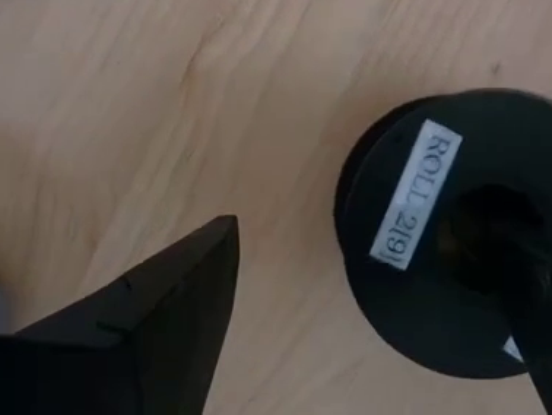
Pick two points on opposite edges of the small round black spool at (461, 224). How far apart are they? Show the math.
True span ≈ 6.5 cm
Opposite edges: (385, 341), (543, 100)
Span in the image = √((543 - 385)² + (341 - 100)²) = 288 px
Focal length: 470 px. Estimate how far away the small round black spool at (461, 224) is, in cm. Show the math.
Distance from the camera = focal length · true span / span in the image = 470 · 6.5 / 288 = 10.6 cm
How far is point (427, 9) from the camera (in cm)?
13.6
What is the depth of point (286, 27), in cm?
13.6
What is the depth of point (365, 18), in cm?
13.6
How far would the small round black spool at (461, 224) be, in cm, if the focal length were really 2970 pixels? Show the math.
Distance from the camera = focal length · true span / span in the image = 2970 · 6.5 / 288 = 67.0 cm
